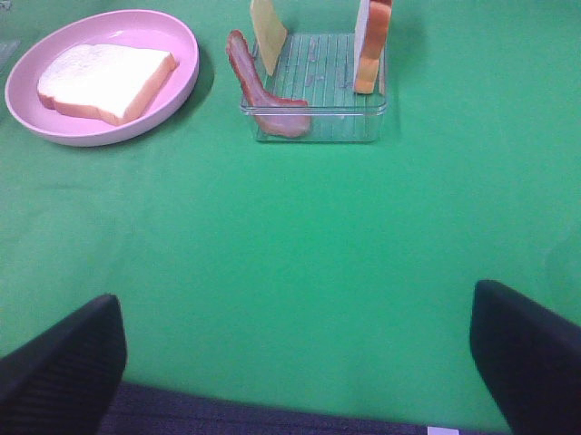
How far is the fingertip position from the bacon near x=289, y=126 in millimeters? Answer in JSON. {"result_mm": 319}
